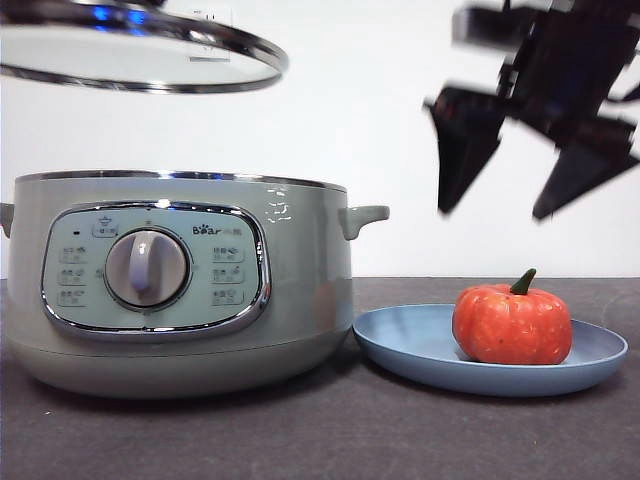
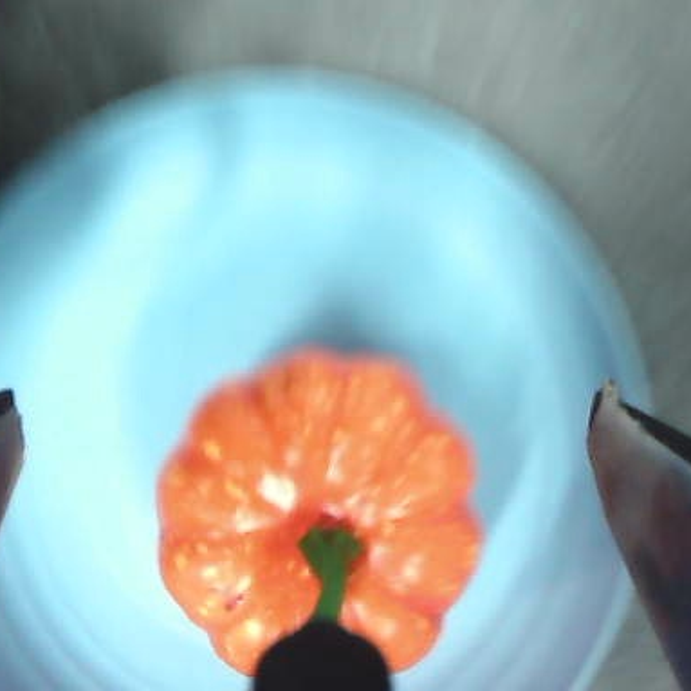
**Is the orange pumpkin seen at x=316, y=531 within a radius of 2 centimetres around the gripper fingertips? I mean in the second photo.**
No

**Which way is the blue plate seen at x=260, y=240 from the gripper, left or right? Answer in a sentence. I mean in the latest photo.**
Pretty sure it's left.

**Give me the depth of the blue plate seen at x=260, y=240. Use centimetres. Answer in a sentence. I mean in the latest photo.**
It's 25 centimetres away.

